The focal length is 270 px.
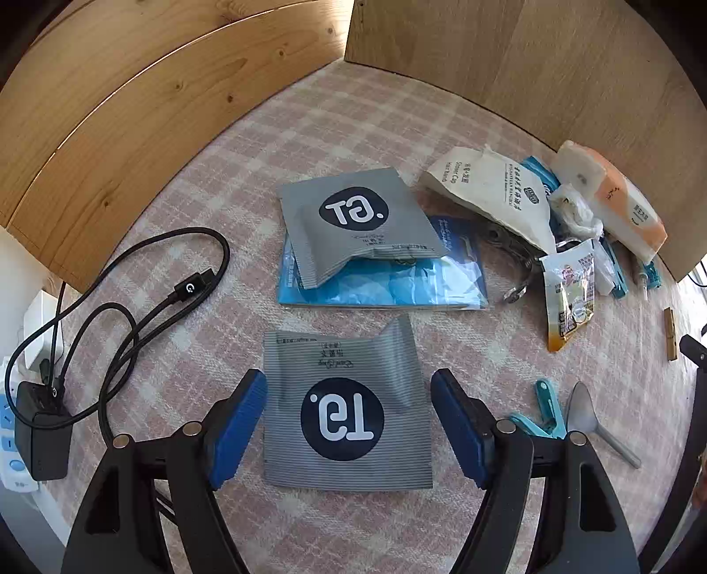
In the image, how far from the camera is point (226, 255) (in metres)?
0.138

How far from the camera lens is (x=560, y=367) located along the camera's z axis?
0.412 feet

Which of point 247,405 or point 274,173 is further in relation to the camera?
point 274,173

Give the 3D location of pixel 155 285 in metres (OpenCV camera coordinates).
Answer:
(-0.117, -0.008, 0.134)

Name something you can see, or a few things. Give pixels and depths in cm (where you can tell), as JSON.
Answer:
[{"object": "blue packet", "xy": [398, 283], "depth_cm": 13.2}, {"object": "grey striped sachet", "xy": [345, 406], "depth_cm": 11.5}, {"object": "black cable", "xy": [133, 309]}, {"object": "spoon", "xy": [583, 411]}]

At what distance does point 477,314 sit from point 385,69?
285 millimetres

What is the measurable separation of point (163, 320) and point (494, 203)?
0.196m

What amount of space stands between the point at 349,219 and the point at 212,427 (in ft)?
0.368

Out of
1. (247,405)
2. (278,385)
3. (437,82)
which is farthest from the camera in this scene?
(437,82)

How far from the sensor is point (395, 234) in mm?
128

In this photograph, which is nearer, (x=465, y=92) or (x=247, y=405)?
(x=247, y=405)

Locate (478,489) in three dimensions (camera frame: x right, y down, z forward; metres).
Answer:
(0.067, 0.099, 0.104)

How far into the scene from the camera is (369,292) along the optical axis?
13.1 cm

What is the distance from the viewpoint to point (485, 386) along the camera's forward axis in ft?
0.402

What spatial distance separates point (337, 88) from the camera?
0.674ft

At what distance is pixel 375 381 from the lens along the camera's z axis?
11.8 centimetres

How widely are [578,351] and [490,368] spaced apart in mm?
76

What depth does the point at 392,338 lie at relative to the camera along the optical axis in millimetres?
126
